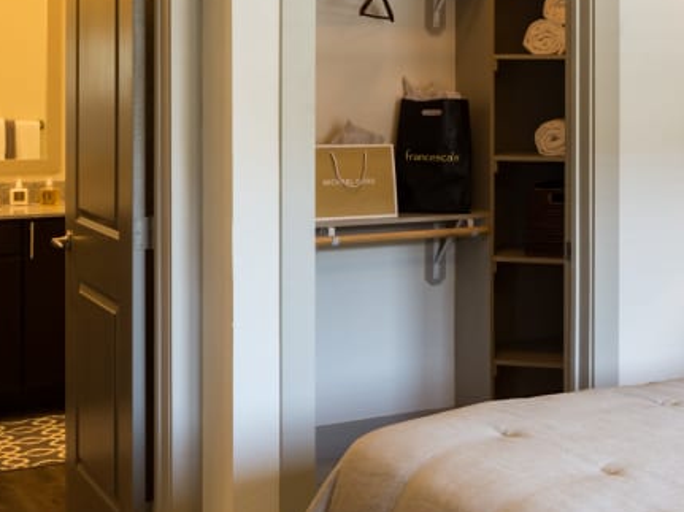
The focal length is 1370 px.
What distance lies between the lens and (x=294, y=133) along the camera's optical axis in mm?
3447

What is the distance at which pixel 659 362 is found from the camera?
406cm

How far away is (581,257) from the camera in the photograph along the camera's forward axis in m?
3.94

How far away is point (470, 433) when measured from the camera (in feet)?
7.91

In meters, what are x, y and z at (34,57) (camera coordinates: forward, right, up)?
(6.51, -1.38, 0.91)

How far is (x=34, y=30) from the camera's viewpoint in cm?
650

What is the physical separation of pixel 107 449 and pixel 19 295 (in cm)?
213

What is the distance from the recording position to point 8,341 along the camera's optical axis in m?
6.04

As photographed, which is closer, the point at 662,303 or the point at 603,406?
the point at 603,406

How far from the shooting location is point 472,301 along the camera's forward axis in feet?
16.6

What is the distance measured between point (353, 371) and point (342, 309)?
23 cm

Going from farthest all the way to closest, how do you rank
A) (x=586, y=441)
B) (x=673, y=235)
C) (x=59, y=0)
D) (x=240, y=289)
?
1. (x=59, y=0)
2. (x=673, y=235)
3. (x=240, y=289)
4. (x=586, y=441)

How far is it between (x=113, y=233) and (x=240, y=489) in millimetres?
849

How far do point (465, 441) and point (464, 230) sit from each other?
2.55 metres

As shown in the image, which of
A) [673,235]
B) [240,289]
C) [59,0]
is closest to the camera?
[240,289]

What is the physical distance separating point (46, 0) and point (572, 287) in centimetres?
346

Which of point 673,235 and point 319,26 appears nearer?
point 673,235

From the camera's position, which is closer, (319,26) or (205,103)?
(205,103)

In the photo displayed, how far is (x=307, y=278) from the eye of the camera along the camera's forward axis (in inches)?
138

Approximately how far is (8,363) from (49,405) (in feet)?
1.02

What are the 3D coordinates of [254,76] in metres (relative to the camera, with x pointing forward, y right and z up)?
(3.41, -0.21, 0.44)

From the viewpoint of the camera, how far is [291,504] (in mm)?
3514

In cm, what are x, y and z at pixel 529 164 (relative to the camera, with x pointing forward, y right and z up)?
(497, 69, 34)
